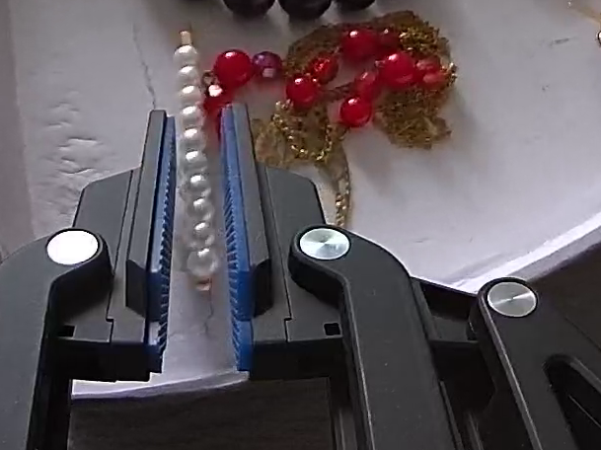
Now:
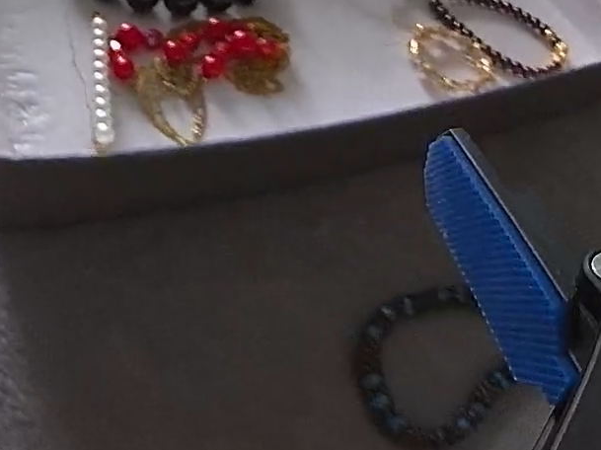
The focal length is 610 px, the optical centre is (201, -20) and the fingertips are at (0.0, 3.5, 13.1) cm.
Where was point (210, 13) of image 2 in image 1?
[345, 14]
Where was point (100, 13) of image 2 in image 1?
[187, 28]
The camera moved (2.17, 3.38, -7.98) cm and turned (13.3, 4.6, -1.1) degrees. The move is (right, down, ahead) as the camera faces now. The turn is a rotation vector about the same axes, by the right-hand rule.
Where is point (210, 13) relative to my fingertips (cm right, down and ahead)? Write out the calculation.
Same point in image 1: (345, 14)
Lens distortion: small
Corrected for the turn = (345, 14) rotated by (-13.3, -4.6, 1.1) degrees = (297, 161)
Shift in y = 161 - 13 = 148 px
Pixels from centre = 161 - (-20) = 181 px
Depth = (focal length × move down - pixels from centre × move ahead) / shift = (610 × 3.38 - 181 × (-7.98)) / 148 = (2061.8 - (-1444.38)) / 148 = 3506.18 / 148 = 23.7 cm
Right of the camera = (x - centre x) × depth / focal length = (210 - 201) × 23.7 / 610 = 0.3 cm
Down from the camera = (y - centre y) × depth / focal length = (13 - (-20)) × 23.7 / 610 = 1.3 cm
Offset = (right, down, depth) - fingertips = (0.3, 1.3, 23.7) - (0.0, 3.5, 13.1) = (0.3, -2.2, 10.6) cm
Between the fingers? no
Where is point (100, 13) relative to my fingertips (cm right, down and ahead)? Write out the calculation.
Same point in image 1: (187, 28)
Lens distortion: small
Corrected for the turn = (187, 28) rotated by (-13.3, -4.6, 1.1) degrees = (133, 176)
Shift in y = 176 - 13 = 163 px
Pixels from centre = 176 - (-20) = 196 px
Depth = (focal length × move down - pixels from centre × move ahead) / shift = (610 × 3.38 - 196 × (-7.98)) / 163 = (2061.8 - (-1564.08)) / 163 = 3625.88 / 163 = 22.2 cm
Right of the camera = (x - centre x) × depth / focal length = (100 - 201) × 22.2 / 610 = -3.7 cm
Down from the camera = (y - centre y) × depth / focal length = (13 - (-20)) × 22.2 / 610 = 1.2 cm
Offset = (right, down, depth) - fingertips = (-3.7, 1.2, 22.2) - (0.0, 3.5, 13.1) = (-3.7, -2.3, 9.1) cm
Between the fingers? no
